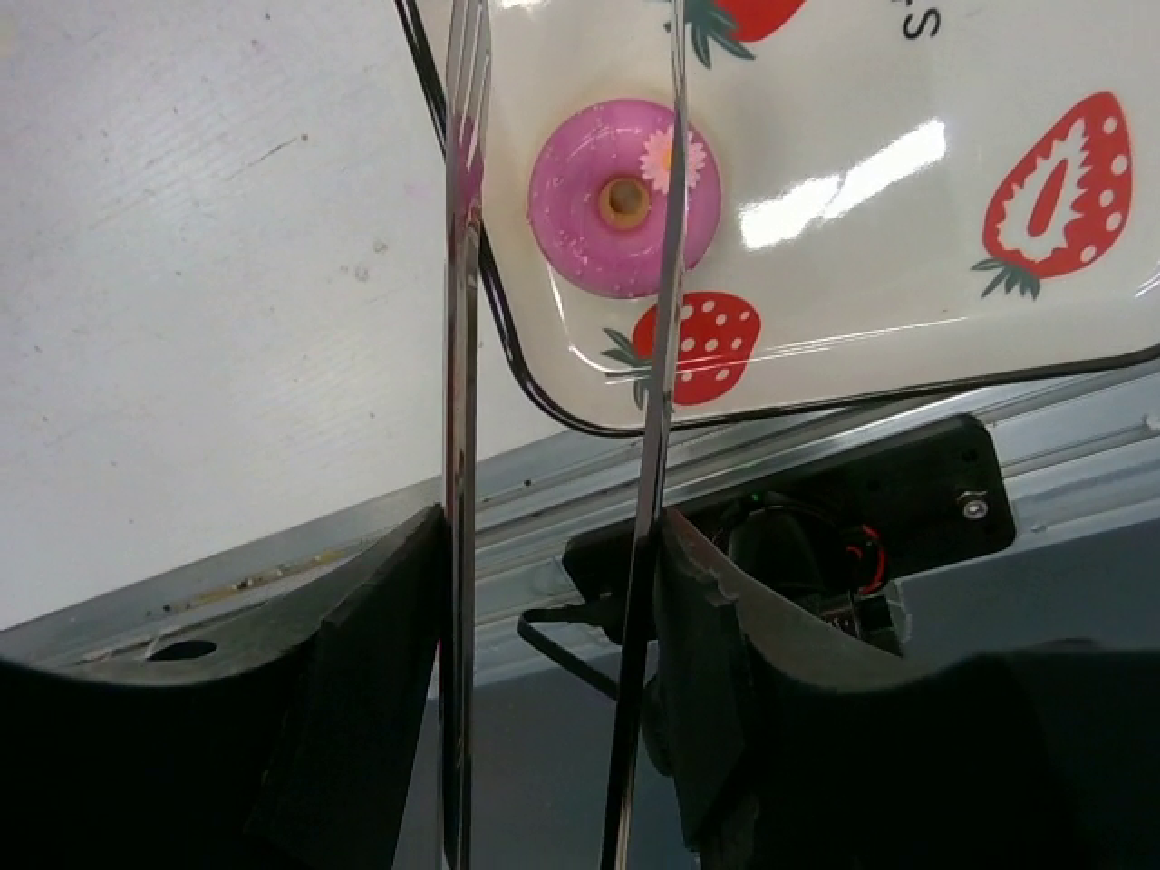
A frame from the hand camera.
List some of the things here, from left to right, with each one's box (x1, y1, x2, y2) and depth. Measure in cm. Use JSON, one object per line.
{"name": "white strawberry tray", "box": [484, 0, 1160, 433], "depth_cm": 25.1}
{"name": "pink donut", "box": [527, 98, 721, 299], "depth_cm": 24.7}

